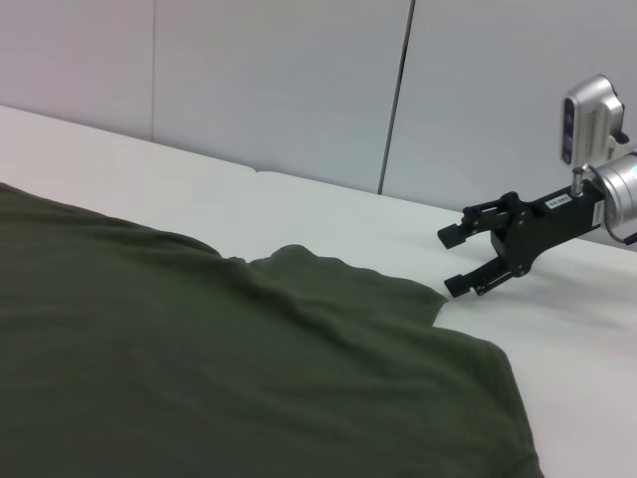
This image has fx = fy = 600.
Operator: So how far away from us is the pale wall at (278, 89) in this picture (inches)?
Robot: 32.3 in
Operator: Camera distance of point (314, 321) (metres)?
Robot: 0.473 m
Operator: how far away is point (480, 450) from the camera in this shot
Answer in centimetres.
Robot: 36.6 cm
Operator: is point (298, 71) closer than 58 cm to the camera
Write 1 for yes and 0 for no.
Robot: 0
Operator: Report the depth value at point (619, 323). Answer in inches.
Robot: 21.8 in
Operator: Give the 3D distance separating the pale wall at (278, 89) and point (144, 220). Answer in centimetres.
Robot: 28.9 cm
